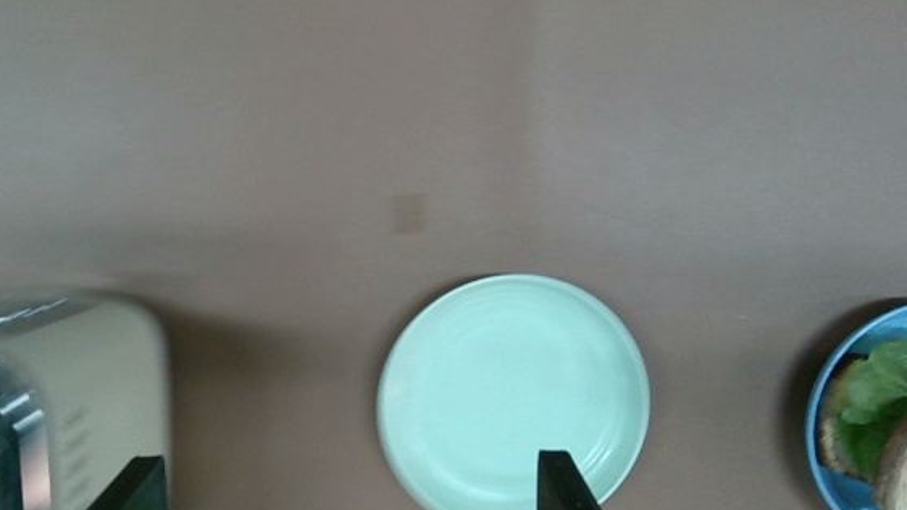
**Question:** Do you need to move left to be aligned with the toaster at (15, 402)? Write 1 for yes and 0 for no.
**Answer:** 1

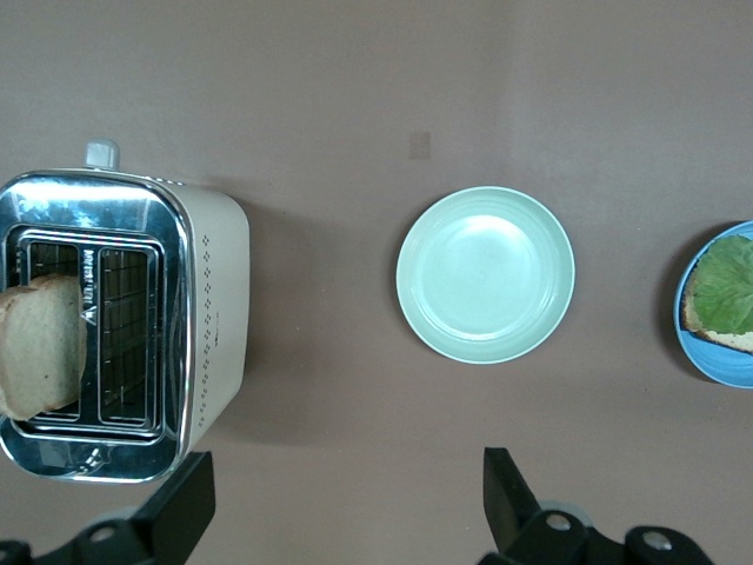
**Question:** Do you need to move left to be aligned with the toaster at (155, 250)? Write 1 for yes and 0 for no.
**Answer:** 1

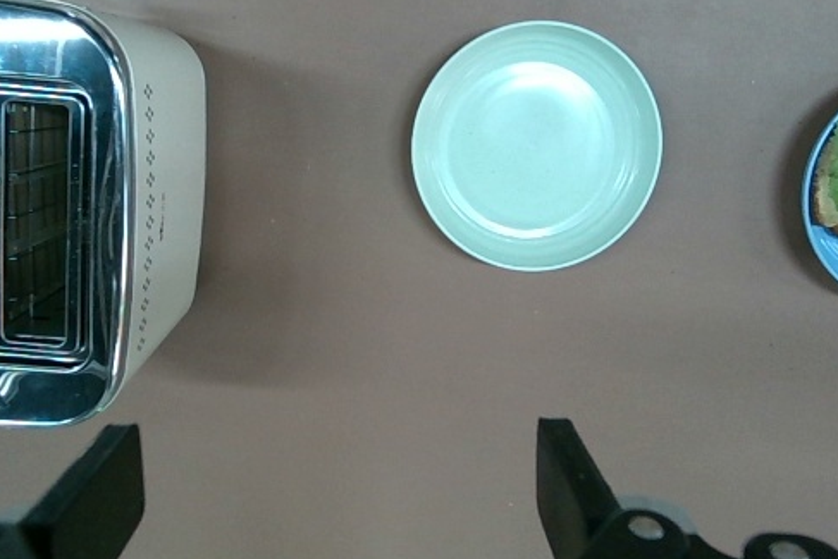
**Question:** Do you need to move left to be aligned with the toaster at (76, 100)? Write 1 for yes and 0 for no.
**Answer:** 1

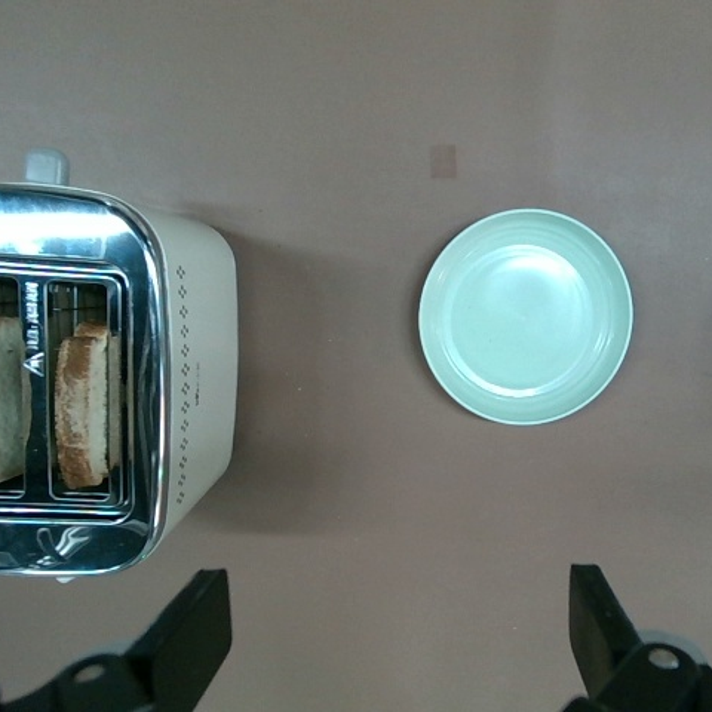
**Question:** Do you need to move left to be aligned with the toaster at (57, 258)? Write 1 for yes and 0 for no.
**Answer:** 1

